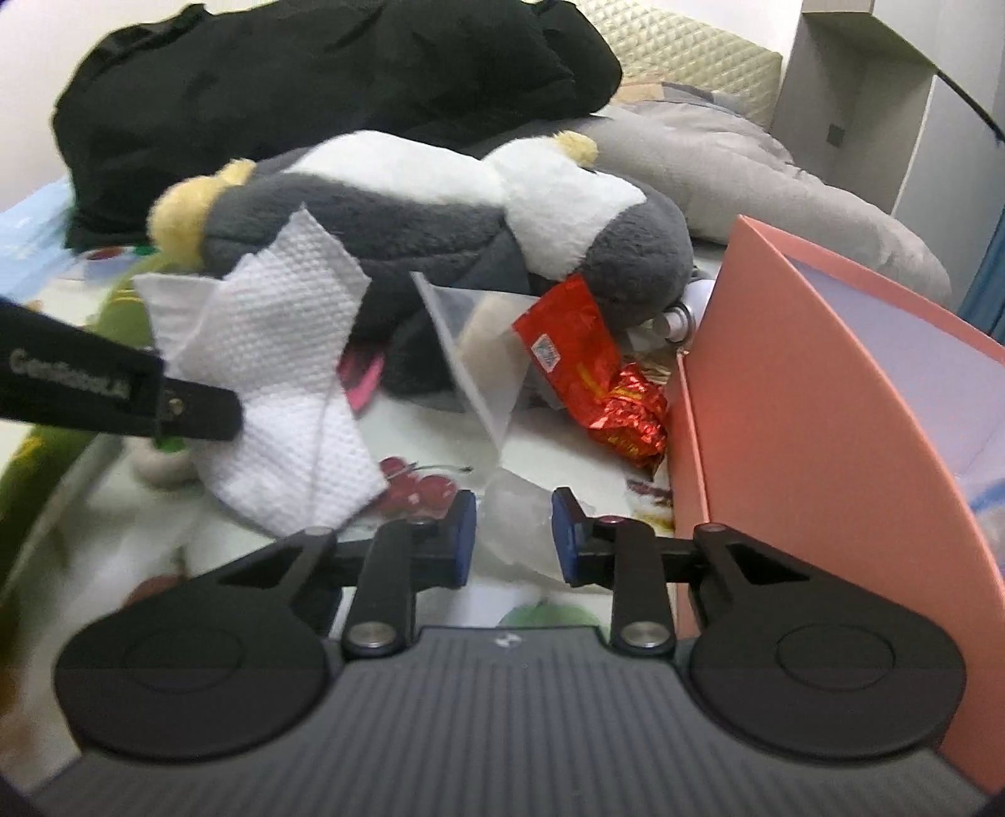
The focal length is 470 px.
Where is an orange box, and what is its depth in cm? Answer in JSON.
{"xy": [832, 401], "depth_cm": 10.0}
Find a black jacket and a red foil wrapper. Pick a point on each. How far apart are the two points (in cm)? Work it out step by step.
Black jacket: pixel (169, 100), depth ≈ 27.8 cm
Red foil wrapper: pixel (619, 406), depth ≈ 21.8 cm
Difference across the image ≈ 45.7 cm
Depth difference = 27.8 − 21.8 = 6.0 cm
Total distance = √(difference across the image² + depth difference²) = √(45.7² + 6.0²) = 46.1 cm
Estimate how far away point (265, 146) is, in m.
0.31
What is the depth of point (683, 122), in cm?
93.5
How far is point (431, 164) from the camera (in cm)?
22.5
